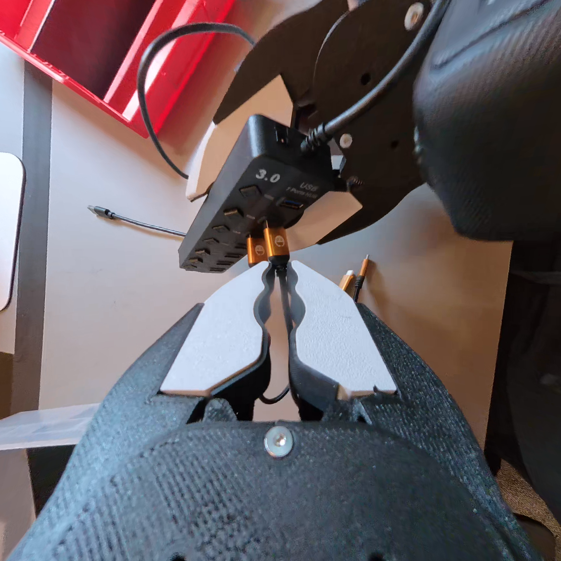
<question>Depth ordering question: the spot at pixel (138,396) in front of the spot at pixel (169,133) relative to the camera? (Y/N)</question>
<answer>Y</answer>
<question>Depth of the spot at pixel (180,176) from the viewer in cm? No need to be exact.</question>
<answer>29 cm</answer>
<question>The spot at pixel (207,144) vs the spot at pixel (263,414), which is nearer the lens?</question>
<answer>the spot at pixel (207,144)</answer>
